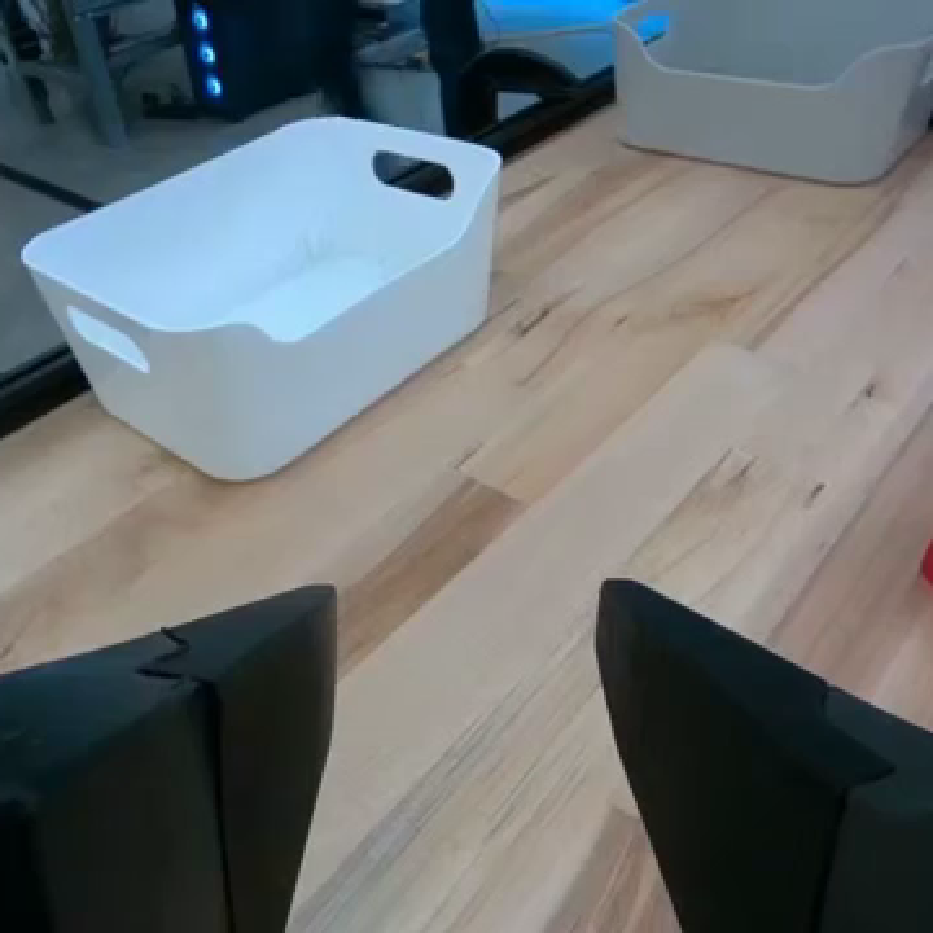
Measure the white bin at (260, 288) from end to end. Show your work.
Physical size: about 20.9 cm
Endpoints: (91, 381), (496, 203)
Size in the image = sqrt((496 - 91)^2 + (381 - 203)^2) = 442 px
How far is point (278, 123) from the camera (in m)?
3.24
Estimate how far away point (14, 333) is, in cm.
228.9
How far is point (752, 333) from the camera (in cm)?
41.0
